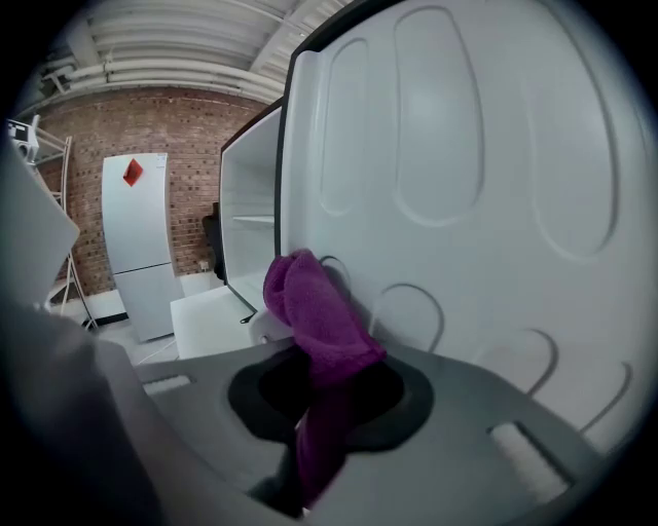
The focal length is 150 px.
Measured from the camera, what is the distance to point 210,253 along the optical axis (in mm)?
1497

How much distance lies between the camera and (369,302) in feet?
0.302

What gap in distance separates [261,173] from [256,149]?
11.3 centimetres

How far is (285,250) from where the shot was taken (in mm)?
124

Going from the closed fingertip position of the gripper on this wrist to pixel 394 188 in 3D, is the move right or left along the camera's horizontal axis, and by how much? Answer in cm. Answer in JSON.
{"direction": "right", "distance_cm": 3.8}

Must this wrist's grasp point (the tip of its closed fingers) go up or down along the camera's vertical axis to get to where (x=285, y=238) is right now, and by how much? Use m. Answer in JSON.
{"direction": "up", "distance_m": 0.070}

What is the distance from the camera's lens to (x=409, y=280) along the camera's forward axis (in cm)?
7.3

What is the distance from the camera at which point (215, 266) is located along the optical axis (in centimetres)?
128.0

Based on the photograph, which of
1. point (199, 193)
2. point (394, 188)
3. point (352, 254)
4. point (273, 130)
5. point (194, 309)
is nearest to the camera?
point (394, 188)

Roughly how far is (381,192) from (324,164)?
0.051 meters

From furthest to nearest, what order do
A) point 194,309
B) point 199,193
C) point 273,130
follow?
point 199,193 → point 194,309 → point 273,130

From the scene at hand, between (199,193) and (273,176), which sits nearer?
(273,176)

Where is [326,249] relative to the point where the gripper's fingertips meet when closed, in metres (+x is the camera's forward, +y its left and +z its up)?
(0.004, -0.003, 0.061)

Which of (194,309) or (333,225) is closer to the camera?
(333,225)

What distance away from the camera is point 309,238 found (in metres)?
0.121

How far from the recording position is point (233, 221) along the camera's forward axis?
416 millimetres

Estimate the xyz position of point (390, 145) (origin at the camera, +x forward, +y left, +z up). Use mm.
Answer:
(67, -30, 59)

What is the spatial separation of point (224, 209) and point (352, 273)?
0.458m

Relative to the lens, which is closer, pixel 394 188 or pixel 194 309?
pixel 394 188

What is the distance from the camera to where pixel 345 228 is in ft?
0.312

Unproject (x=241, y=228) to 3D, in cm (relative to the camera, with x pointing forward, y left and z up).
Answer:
(44.0, 28.3, 9.9)

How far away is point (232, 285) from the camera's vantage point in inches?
17.92

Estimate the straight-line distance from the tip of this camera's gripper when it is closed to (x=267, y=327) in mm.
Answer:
59

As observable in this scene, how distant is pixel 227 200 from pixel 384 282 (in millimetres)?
483

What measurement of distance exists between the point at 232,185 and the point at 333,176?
0.437m

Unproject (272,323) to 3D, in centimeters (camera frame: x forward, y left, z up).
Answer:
(13.3, 5.4, -5.8)

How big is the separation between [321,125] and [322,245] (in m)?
0.091
